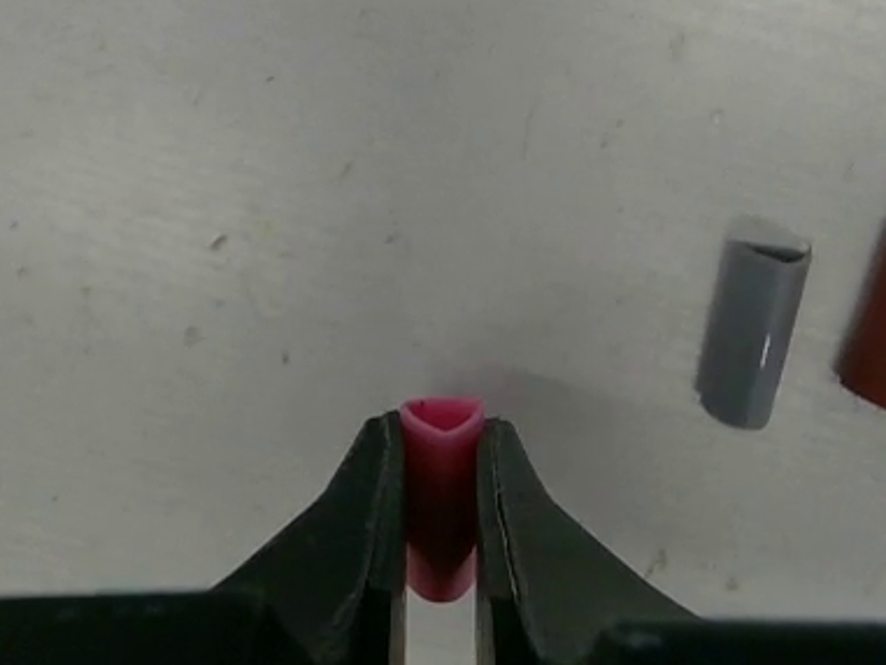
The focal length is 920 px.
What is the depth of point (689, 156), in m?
0.152
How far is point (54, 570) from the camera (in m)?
0.185
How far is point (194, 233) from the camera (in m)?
0.163
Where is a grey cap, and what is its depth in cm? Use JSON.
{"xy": [752, 315], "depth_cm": 15.4}
